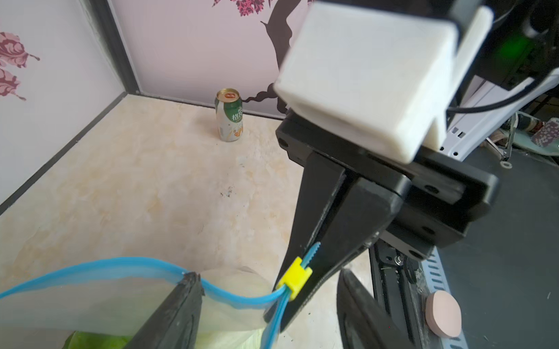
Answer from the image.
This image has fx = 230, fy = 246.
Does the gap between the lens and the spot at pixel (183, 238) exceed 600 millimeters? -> No.
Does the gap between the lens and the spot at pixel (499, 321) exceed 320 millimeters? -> Yes.
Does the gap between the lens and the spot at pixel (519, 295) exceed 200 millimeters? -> Yes.
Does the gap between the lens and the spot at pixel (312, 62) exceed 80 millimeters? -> No.
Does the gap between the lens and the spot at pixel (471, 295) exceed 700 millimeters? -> No.
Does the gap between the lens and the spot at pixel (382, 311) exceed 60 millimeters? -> Yes.
